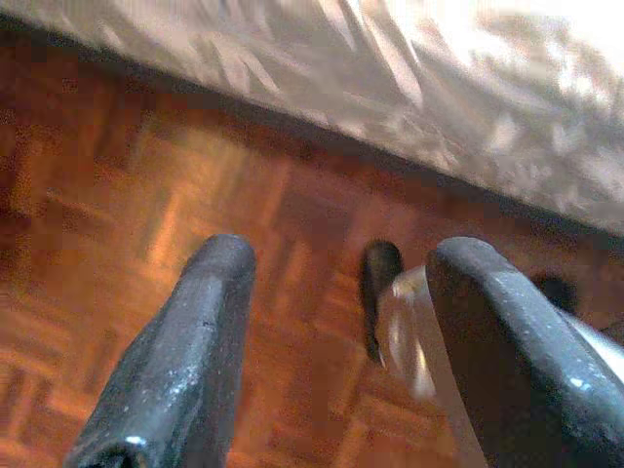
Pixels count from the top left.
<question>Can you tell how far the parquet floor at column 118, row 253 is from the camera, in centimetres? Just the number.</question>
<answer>64.9</answer>
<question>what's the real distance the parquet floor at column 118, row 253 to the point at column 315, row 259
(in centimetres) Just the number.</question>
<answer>32.6</answer>
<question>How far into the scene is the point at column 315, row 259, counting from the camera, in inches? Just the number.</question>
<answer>25.9</answer>
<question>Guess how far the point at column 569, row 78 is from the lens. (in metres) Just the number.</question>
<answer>0.276</answer>
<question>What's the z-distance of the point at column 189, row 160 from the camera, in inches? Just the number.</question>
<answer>25.4</answer>
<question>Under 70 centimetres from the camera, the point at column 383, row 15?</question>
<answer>Yes</answer>
